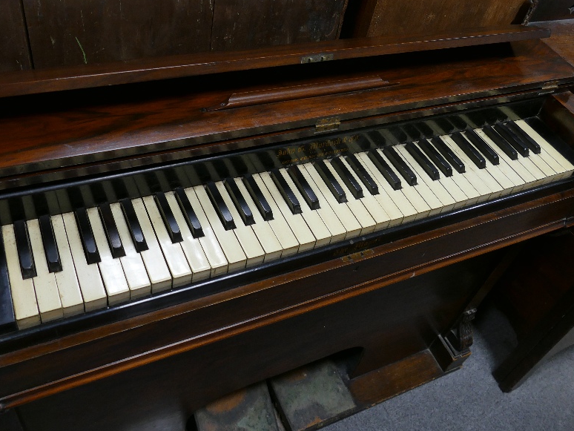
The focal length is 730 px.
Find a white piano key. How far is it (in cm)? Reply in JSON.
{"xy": [19, 284], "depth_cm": 79.4}
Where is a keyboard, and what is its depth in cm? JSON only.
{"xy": [237, 212], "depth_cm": 92.7}
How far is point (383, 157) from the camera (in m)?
1.061
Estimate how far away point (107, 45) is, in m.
0.939
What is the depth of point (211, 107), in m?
0.926
